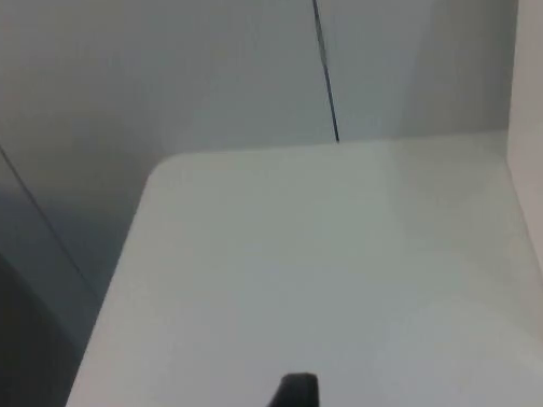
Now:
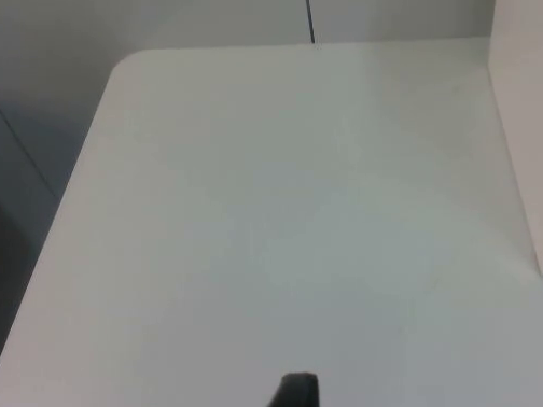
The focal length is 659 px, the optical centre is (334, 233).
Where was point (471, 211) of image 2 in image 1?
[497, 307]
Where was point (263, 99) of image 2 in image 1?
[290, 197]
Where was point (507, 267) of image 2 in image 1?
[537, 365]
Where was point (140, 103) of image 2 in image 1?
[174, 204]
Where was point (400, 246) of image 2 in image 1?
[427, 343]
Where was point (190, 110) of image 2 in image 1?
[220, 210]
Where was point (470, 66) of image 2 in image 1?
[490, 160]
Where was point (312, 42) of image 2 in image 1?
[337, 141]
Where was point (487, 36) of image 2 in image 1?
[504, 129]
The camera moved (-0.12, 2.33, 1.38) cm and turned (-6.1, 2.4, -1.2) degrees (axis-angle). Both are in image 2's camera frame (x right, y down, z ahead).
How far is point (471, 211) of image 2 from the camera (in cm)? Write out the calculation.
Match in image 1: (497, 307)
Lens distortion: small
With the camera's turn undone = (497, 307) rotated by (6.1, -2.4, 1.2) degrees = (466, 239)
Parallax in y = 239 - 211 = 28 px
Pixels from centre = 239 - 233 = 6 px
Depth = (focal length * move down - pixels from centre * move ahead) / parallax = (659 * 2.33 - 6 * 1.38) / 28 = (1535.47 - 8.28) / 28 = 1527.19 / 28 = 54.5 cm
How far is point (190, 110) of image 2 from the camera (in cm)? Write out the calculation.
Match in image 1: (220, 210)
Lens distortion: small
With the camera's turn undone = (220, 210) rotated by (6.1, -2.4, 1.2) degrees = (191, 136)
Parallax in y = 136 - 110 = 26 px
Pixels from centre = 136 - 233 = -97 px
Depth = (focal length * move down - pixels from centre * move ahead) / parallax = (659 * 2.33 - (-97) * 1.38) / 26 = (1535.47 - (-133.86)) / 26 = 1669.33 / 26 = 64.2 cm
